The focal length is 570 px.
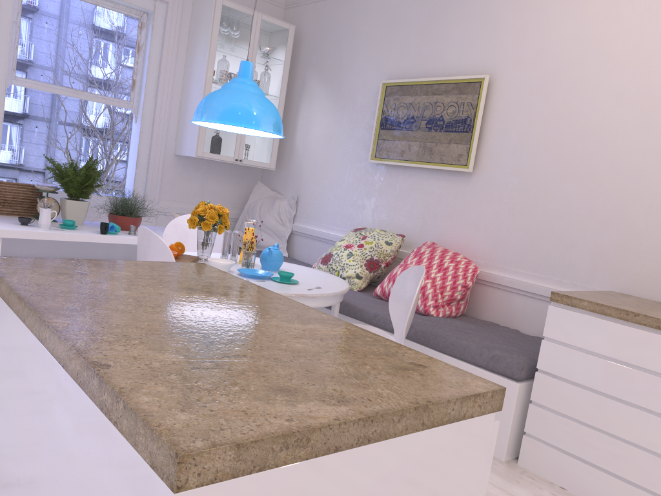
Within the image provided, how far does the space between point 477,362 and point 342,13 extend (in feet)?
10.9

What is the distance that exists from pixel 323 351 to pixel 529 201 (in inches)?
107

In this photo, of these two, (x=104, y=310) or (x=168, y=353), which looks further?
(x=104, y=310)

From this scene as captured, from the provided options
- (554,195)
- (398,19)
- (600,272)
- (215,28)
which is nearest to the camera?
(600,272)

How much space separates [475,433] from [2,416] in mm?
988

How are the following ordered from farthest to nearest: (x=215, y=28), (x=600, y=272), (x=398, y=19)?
1. (x=215, y=28)
2. (x=398, y=19)
3. (x=600, y=272)

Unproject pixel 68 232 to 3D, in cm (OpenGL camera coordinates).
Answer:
(-169, 10, -368)

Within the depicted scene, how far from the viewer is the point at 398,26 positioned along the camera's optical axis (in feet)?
14.4

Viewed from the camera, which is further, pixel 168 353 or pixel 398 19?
pixel 398 19

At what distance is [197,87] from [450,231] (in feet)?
8.03

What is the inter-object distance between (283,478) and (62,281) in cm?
86

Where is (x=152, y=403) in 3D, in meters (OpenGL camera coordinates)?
(-0.23, -0.20, -0.75)

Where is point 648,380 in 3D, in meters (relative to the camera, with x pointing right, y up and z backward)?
(1.28, -0.53, -2.30)

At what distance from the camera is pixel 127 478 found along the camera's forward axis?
725 millimetres

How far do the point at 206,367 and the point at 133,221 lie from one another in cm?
349

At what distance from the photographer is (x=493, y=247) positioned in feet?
12.0

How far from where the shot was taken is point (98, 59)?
465 cm

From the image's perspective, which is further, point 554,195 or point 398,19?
point 398,19

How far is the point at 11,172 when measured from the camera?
7.23 meters

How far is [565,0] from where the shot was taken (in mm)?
3382

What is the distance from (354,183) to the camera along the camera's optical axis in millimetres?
4678

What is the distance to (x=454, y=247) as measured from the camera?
3.90m

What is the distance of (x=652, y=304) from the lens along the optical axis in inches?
107
